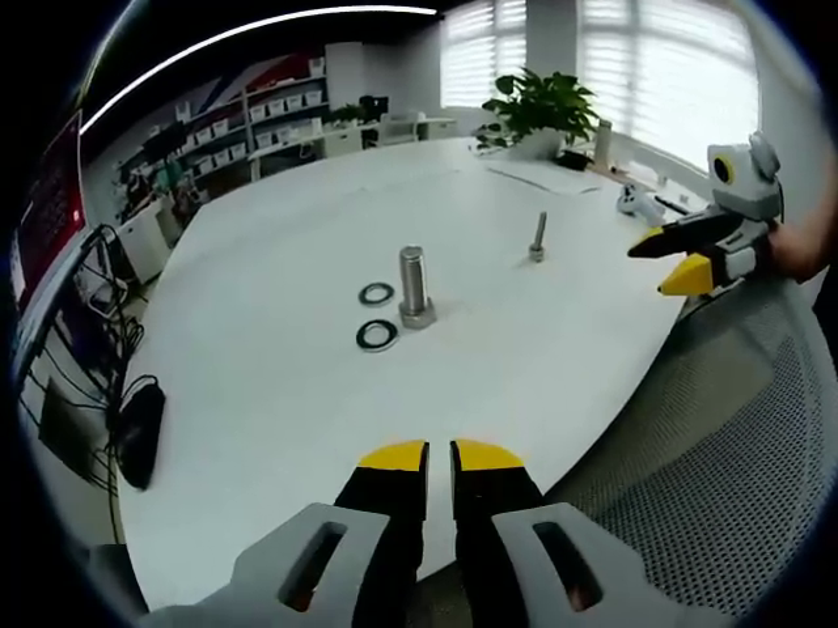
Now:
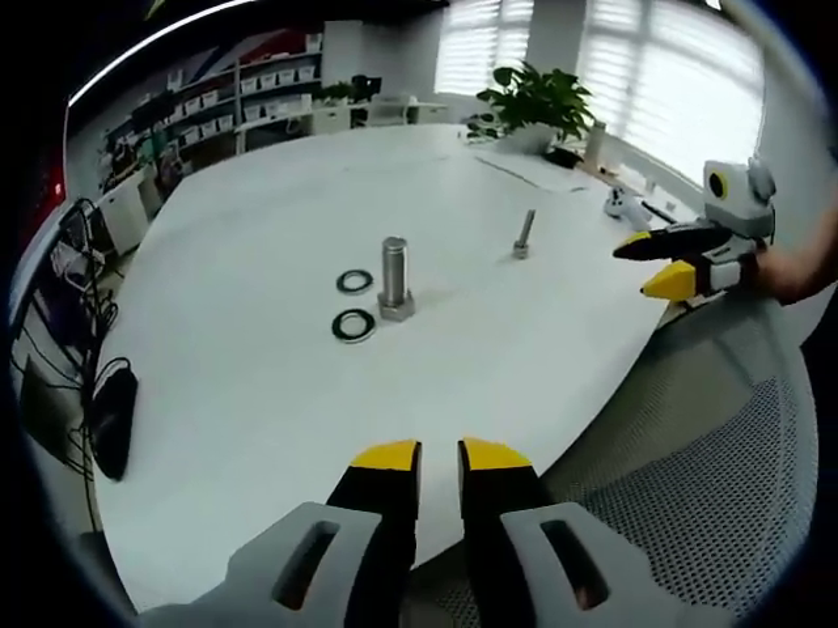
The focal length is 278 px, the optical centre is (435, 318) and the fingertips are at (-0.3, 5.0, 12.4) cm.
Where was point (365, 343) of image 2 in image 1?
[388, 352]
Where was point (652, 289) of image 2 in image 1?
[669, 287]
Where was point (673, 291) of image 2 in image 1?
[690, 286]
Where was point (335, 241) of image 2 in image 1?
[355, 257]
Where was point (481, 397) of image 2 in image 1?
[501, 400]
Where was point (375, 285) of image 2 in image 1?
[396, 296]
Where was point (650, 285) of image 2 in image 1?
[666, 284]
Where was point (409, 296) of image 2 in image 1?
[429, 303]
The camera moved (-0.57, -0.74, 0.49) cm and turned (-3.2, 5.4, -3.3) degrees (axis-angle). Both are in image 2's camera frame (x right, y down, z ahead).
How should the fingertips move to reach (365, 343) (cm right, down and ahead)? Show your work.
In image 1: (388, 352)
Lens distortion: small
Without the rotation = (388, 352) rotated by (3.2, -5.4, 3.3) degrees = (359, 333)
Shift in y = 333 - 343 = -10 px
Pixels from centre = 333 - 318 = 15 px
Depth = (focal length * move down - pixels from centre * move ahead) / shift = (278 * (-0.74) - 15 * 0.49) / (-10) = (-205.72 - 7.35) / (-10) = -213.07 / (-10) = 21.3 cm
Right of the camera ≈ -5.5 cm
Down from the camera ≈ 2.0 cm
Offset = (right, down, depth) - fingertips = (-5.5, 2.0, 21.3) - (-0.3, 5.0, 12.4) = (-5.2, -3.0, 8.9) cm
Between the fingers? no
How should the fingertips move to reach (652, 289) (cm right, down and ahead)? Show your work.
In image 1: (669, 287)
Lens distortion: too large to triangulate
Depth by eye ≈ 16.6 cm
Right of the camera ≈ 16.8 cm
Down from the camera ≈ -2.3 cm
Offset = (right, down, depth) - fingertips = (16.8, -2.3, 16.6) - (-0.3, 5.0, 12.4) = (17.1, -7.3, 4.2) cm
Between the fingers? no
